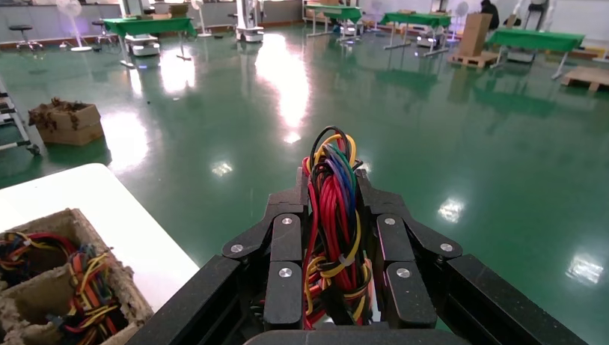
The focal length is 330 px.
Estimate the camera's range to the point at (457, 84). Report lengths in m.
4.995
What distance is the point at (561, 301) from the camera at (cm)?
165.2
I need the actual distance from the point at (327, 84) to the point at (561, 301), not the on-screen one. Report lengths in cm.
369.8
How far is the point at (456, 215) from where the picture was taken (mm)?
2229
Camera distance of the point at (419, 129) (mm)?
3462
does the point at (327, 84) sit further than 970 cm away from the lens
No.
